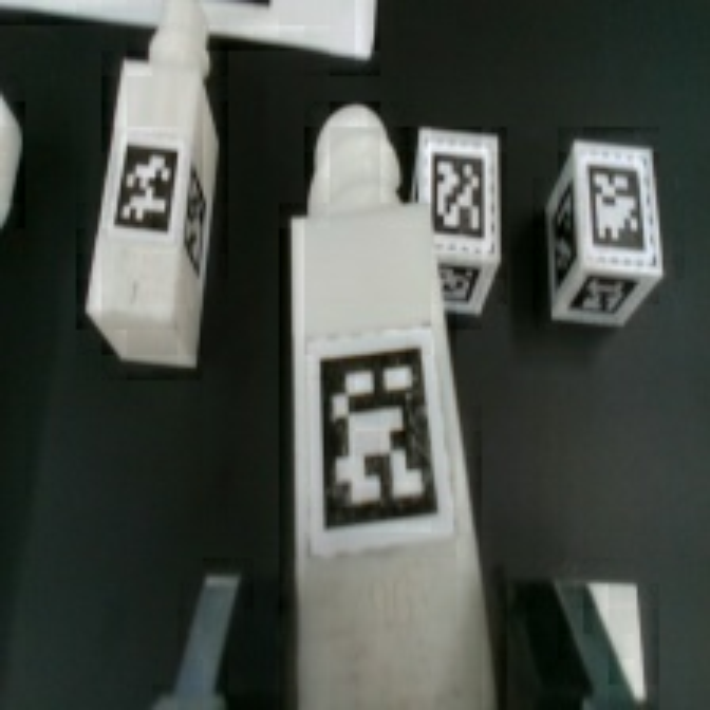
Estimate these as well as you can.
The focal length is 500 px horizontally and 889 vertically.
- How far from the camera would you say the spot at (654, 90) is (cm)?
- 23.7 centimeters
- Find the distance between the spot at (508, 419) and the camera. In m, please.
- 0.203 meters
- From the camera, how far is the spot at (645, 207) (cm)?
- 19.1 centimeters
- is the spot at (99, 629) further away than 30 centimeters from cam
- Nope
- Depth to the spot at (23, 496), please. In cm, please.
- 19.2 centimeters
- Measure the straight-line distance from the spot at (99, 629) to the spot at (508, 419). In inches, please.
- 6.4 inches
